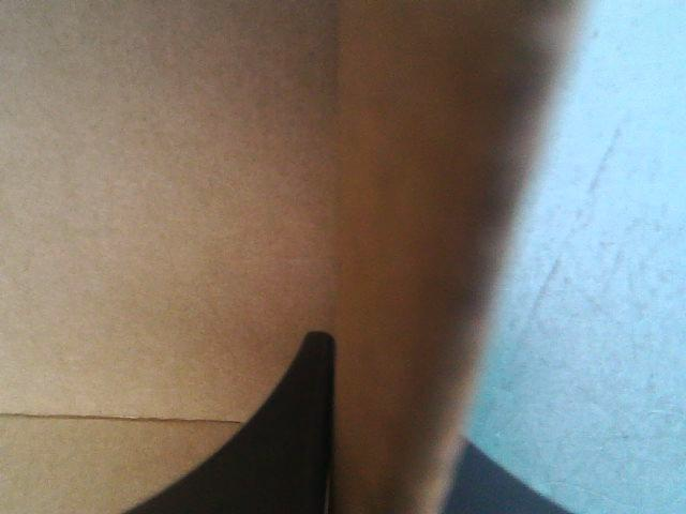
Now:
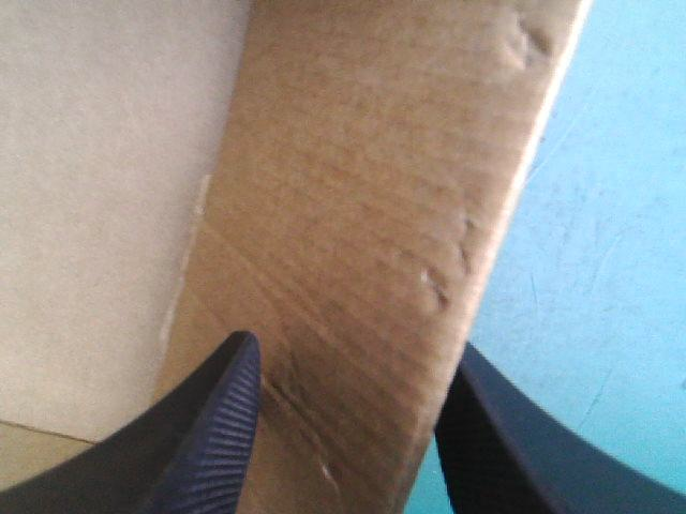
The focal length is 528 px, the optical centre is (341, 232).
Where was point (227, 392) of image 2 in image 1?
on the gripper
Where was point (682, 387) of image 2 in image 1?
out of view
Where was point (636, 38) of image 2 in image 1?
out of view
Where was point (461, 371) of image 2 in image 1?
on the gripper
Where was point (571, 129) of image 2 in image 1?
out of view
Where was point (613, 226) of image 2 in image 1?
out of view
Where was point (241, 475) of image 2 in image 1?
on the gripper
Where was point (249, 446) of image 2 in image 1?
on the gripper
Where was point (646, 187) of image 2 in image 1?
out of view
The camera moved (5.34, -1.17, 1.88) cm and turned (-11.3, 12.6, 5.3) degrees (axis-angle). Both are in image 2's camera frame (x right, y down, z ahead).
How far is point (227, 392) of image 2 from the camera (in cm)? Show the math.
Match in image 1: it moves with the camera, so can't triangulate
Depth: about 9.2 cm
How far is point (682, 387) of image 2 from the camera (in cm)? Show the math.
Match in image 1: out of view, so can't triangulate
Depth: about 21.3 cm
